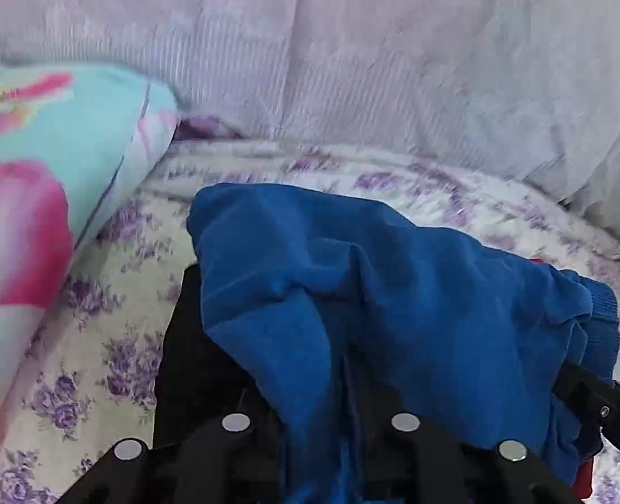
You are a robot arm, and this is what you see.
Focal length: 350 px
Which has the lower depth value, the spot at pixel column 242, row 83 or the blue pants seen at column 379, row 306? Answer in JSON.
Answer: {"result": "blue pants seen at column 379, row 306"}
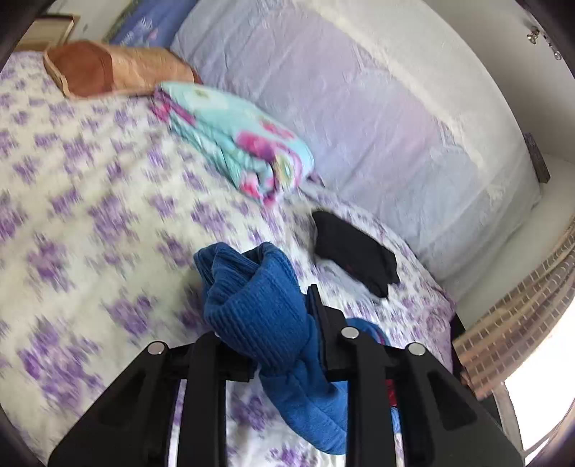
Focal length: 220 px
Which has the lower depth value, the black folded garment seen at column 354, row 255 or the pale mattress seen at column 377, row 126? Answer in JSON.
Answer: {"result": "black folded garment"}
